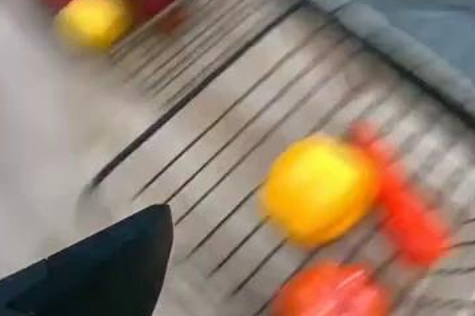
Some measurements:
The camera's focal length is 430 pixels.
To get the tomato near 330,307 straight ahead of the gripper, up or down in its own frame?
Shift down.

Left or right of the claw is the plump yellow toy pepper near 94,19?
I'm going with left.

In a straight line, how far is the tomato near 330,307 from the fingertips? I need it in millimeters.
approx 197 mm

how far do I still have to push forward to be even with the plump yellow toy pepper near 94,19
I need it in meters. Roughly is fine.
Around 0.36 m to go.

